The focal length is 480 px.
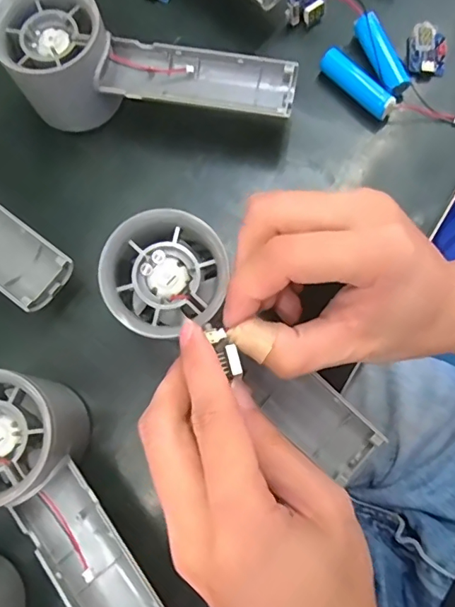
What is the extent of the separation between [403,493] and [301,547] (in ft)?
0.771

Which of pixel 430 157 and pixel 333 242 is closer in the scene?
pixel 333 242

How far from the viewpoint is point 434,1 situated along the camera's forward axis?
323mm

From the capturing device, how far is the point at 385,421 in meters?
0.373

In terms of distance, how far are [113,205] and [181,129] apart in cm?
6.3

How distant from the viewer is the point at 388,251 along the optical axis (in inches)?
7.12

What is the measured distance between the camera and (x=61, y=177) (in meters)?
0.296

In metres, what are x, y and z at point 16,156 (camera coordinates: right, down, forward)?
(-0.127, -0.089, 0.297)

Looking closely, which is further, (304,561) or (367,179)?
(367,179)

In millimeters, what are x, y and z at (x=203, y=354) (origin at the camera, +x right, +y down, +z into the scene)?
(-9, 20, 192)

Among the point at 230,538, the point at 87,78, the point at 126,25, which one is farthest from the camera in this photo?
the point at 126,25

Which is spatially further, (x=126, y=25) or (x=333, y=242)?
(x=126, y=25)

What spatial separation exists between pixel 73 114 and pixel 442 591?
39.0 cm

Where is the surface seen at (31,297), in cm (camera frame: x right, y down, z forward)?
(-10.0, -0.3, 25.0)

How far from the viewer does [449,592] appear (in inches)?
12.79

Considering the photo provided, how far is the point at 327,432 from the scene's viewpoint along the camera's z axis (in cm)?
24.0

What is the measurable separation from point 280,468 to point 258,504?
0.029 metres

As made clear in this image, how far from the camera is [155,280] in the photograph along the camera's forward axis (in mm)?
228

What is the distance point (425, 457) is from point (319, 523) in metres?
0.228

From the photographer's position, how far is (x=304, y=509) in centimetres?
18.2

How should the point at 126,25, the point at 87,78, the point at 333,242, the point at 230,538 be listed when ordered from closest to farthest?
the point at 230,538 → the point at 333,242 → the point at 87,78 → the point at 126,25

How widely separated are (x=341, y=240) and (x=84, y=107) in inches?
7.07

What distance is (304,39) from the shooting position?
308 millimetres
